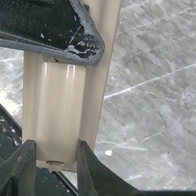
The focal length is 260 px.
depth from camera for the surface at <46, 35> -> approximately 0.121 metres
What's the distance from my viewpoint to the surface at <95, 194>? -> approximately 0.070 metres
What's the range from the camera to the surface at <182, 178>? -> approximately 0.386 metres
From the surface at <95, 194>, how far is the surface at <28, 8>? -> approximately 0.087 metres
